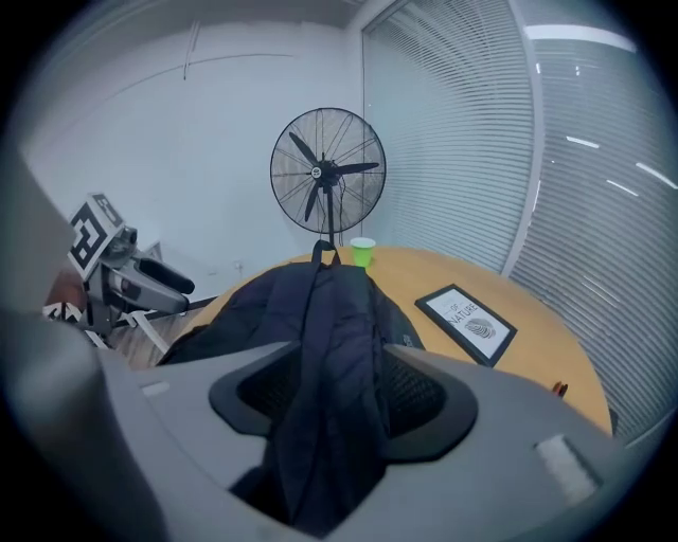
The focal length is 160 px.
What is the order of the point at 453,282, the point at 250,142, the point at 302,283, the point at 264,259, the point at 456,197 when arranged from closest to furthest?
the point at 302,283 → the point at 453,282 → the point at 456,197 → the point at 250,142 → the point at 264,259

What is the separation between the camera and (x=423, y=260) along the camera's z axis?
52.5 cm

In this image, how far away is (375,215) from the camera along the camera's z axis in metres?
1.13

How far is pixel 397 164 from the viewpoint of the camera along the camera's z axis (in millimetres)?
829

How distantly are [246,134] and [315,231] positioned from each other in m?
0.93

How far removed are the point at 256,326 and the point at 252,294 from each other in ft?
0.22

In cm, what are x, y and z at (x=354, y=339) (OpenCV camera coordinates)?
(1.7, 10.6, 22.6)

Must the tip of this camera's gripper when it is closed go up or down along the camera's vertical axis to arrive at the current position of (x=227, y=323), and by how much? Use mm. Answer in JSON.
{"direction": "down", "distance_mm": 43}

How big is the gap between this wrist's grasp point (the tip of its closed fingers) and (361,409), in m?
0.10

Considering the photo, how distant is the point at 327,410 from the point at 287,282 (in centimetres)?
22.8

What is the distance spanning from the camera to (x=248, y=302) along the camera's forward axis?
272mm

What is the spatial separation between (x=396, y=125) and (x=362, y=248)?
877 millimetres

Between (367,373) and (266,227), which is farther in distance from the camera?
(266,227)

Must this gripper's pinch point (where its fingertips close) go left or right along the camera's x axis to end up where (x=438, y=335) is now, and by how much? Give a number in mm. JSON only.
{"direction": "right", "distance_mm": 189}

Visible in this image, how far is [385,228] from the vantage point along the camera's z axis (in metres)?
1.07

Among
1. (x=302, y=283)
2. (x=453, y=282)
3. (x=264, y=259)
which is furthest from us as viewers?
(x=264, y=259)

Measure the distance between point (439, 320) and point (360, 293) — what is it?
172 millimetres

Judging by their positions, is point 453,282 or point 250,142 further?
point 250,142

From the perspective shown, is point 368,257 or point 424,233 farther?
point 424,233

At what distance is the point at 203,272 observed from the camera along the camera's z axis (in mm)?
1210

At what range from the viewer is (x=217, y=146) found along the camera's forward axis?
32.78 inches

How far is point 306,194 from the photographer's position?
3.177 feet

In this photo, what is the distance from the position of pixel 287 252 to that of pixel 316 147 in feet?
2.98

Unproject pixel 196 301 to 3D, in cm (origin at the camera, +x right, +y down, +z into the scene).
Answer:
(-149.7, 33.6, 128.3)

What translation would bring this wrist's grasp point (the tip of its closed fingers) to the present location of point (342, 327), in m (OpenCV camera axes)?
(0.007, 0.044, 0.145)

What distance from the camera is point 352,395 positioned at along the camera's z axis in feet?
0.48

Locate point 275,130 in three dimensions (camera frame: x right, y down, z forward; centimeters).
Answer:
(-50.2, -103.5, 92.8)
